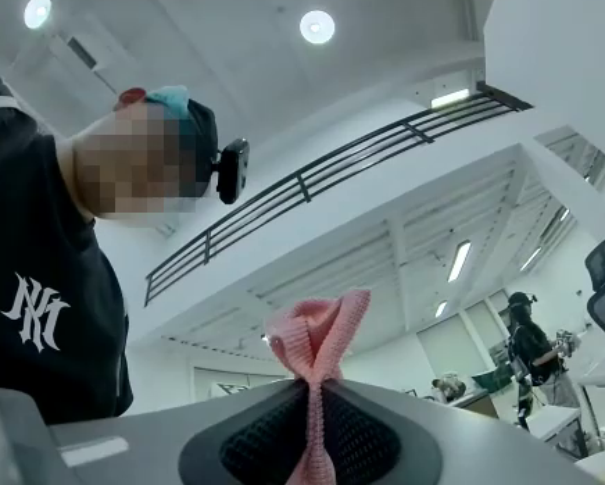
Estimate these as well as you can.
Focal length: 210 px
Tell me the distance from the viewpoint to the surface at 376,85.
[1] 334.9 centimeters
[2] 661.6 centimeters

1

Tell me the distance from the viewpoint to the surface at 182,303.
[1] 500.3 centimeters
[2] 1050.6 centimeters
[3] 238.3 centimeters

3

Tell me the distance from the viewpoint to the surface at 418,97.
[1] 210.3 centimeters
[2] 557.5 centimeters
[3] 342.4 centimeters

3

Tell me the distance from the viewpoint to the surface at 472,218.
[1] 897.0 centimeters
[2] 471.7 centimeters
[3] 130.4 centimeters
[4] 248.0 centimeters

4

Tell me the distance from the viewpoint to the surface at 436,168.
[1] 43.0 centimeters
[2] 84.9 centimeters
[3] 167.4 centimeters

3

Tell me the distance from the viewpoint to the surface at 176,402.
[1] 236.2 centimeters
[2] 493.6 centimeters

1

